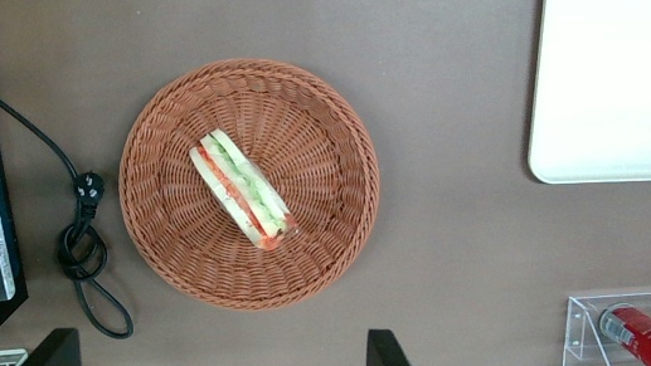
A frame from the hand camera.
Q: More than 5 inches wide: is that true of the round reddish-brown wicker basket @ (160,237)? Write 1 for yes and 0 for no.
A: 1
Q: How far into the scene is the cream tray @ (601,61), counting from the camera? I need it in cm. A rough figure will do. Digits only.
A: 57
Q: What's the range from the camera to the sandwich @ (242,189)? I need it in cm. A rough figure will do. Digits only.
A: 51
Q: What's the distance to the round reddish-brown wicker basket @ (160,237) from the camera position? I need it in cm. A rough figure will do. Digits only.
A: 59
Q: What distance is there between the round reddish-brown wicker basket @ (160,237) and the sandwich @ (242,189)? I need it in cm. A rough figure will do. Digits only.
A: 14
